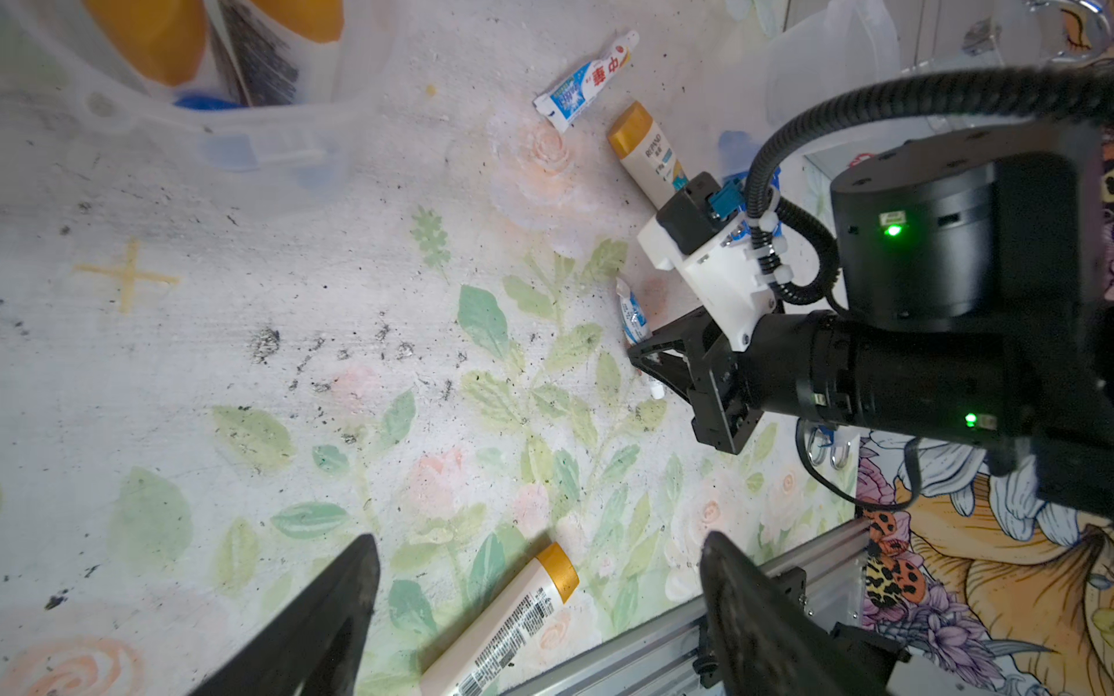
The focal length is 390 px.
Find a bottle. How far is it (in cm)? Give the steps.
Location: (462, 673)
Opposite edges: (482, 613), (519, 648)
Size in pixels = √((519 − 482)² + (648 − 613)²) = 51 px
True size ≈ 3.4 cm
Distance = focal length × true size ÷ size in pixels = 390 × 3.4 ÷ 51 = 26.0 cm
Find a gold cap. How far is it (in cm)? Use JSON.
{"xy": [554, 561], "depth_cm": 28.8}
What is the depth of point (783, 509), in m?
0.487
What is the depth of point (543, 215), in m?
0.287
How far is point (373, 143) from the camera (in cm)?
22.7
